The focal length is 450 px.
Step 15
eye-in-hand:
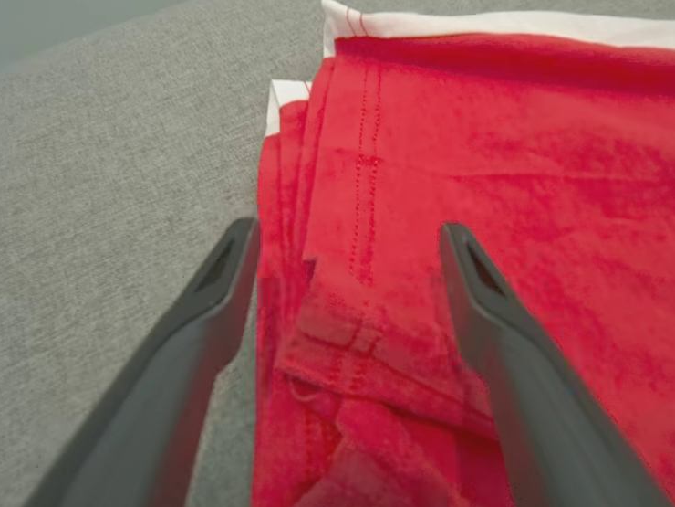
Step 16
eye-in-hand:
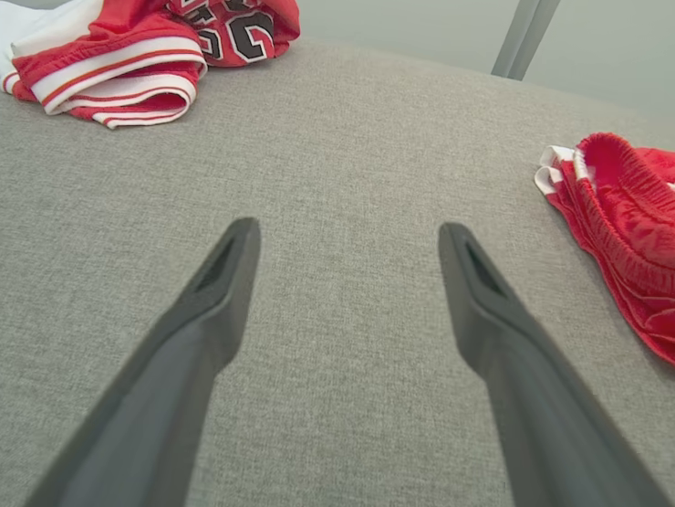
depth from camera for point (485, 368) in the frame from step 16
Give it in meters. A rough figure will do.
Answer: 0.08 m
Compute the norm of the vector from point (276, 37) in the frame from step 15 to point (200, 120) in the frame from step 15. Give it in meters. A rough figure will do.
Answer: 0.06 m
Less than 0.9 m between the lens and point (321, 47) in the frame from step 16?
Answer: Yes
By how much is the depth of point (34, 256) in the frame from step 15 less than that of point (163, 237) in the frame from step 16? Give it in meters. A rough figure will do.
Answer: 0.08 m
